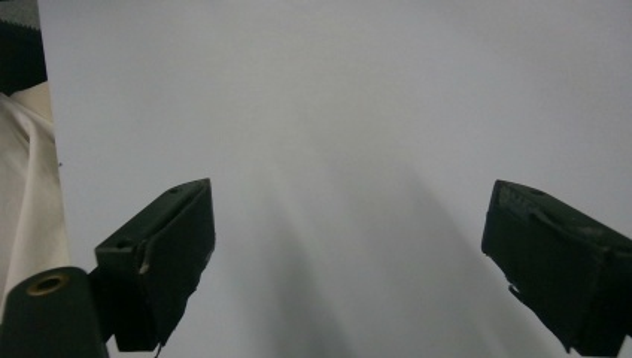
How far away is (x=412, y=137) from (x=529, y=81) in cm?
11.1

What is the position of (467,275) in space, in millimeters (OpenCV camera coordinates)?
(80, 51, 170)

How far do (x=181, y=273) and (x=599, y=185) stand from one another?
240 mm

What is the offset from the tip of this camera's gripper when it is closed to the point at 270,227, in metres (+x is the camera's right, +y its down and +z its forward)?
(-0.034, 0.021, 0.070)

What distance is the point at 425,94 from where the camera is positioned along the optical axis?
9.22 inches

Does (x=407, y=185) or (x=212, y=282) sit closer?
(x=212, y=282)

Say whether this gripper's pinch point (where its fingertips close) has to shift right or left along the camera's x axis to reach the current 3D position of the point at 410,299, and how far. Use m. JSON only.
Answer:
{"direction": "right", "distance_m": 0.039}

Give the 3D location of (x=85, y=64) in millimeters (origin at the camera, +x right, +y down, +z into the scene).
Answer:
(-176, -87, 246)

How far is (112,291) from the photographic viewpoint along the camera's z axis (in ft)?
0.207

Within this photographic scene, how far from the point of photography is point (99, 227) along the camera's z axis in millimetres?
181

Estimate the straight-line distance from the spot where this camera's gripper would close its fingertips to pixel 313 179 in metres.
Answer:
0.087

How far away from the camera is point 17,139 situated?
24.6cm

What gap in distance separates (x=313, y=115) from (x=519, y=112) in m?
0.145

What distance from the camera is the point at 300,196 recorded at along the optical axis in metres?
0.192

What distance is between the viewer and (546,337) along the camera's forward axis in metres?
0.155

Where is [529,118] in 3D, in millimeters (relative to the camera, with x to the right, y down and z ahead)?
(149, -42, 224)

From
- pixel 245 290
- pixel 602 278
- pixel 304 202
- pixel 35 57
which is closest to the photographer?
pixel 602 278

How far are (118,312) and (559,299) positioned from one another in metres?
0.092

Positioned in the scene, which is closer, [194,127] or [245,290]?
[245,290]

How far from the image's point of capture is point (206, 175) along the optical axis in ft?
0.651

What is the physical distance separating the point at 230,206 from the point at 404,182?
0.105 meters

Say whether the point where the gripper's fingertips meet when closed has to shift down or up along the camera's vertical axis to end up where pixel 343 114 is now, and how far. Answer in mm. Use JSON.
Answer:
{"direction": "up", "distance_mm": 51}

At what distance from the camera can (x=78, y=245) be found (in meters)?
0.175

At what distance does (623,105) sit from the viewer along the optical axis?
0.755 ft

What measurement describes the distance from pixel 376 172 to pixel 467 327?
9.5 cm

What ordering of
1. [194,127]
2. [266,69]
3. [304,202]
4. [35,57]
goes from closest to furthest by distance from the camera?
[304,202]
[194,127]
[266,69]
[35,57]

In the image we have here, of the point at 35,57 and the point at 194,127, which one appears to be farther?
the point at 35,57
